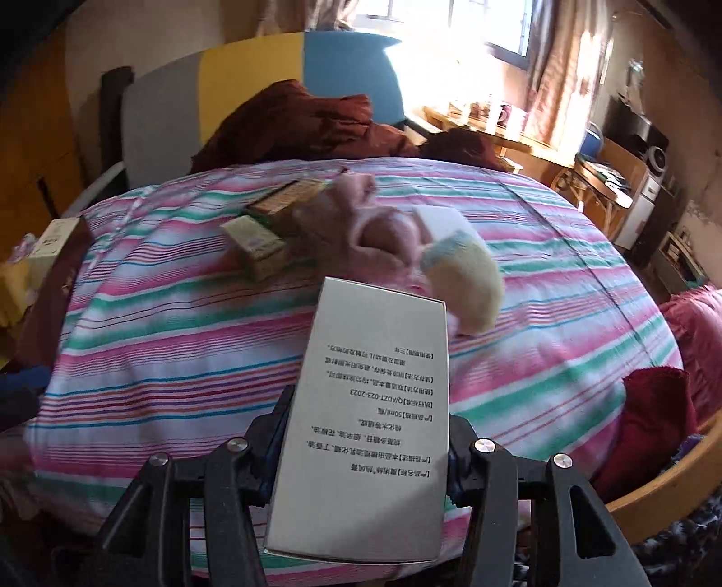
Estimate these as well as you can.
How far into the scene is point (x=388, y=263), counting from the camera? 16.7 centimeters.
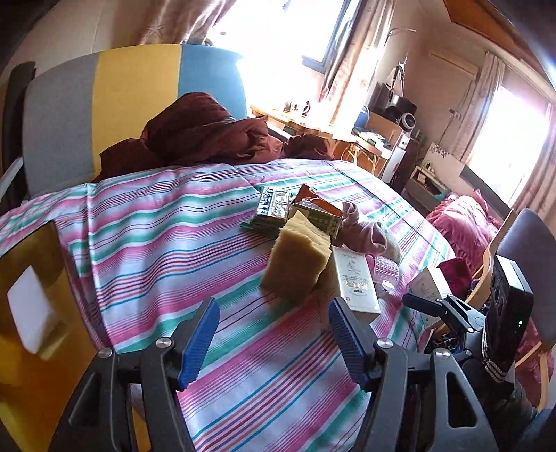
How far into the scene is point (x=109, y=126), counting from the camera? 56.1 centimeters.
